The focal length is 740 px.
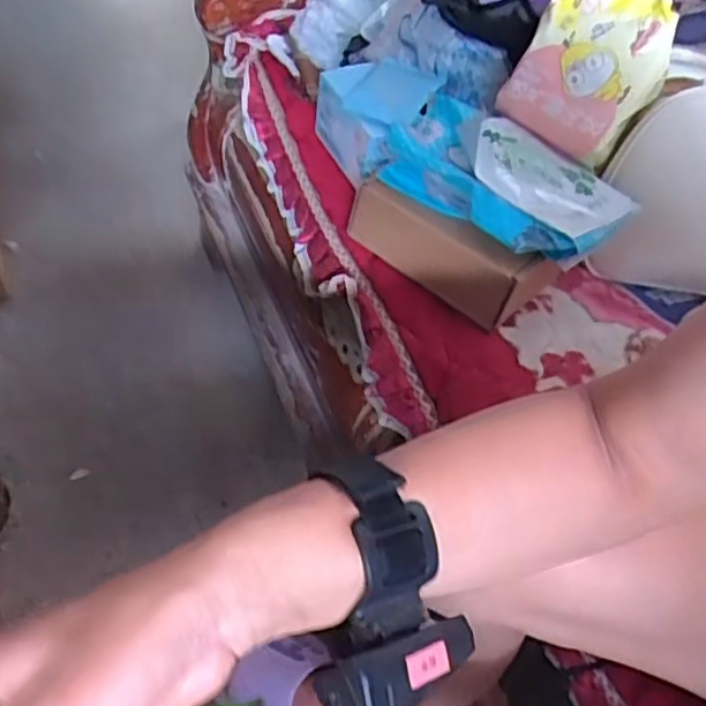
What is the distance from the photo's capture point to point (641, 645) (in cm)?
43.6

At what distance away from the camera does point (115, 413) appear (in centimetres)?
102.3

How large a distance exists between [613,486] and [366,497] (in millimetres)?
133

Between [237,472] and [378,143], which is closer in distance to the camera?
[378,143]

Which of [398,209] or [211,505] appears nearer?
[398,209]

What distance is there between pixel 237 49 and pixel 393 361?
0.539 metres

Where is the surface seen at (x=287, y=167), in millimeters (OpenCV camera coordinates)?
(-77, -216, 859)

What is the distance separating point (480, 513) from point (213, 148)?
2.981 ft

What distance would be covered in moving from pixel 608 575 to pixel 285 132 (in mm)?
647

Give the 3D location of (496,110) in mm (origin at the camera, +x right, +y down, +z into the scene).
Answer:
(143, -244, 755)

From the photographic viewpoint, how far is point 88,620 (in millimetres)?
237

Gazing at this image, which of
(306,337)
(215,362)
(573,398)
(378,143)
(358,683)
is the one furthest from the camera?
(215,362)

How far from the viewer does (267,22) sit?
98.5 cm

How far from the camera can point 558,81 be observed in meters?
0.725

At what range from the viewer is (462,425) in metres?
0.352

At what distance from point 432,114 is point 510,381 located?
29.0cm

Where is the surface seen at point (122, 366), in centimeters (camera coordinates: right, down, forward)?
(-38.1, 2.2, 119.9)

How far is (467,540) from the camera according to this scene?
323 millimetres

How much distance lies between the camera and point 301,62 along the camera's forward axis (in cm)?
91.5

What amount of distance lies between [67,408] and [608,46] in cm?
81.2

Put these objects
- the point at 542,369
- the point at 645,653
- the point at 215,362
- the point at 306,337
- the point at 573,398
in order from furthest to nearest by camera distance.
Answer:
the point at 215,362 → the point at 306,337 → the point at 542,369 → the point at 645,653 → the point at 573,398

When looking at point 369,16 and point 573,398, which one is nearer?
point 573,398

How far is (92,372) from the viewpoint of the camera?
1186 millimetres
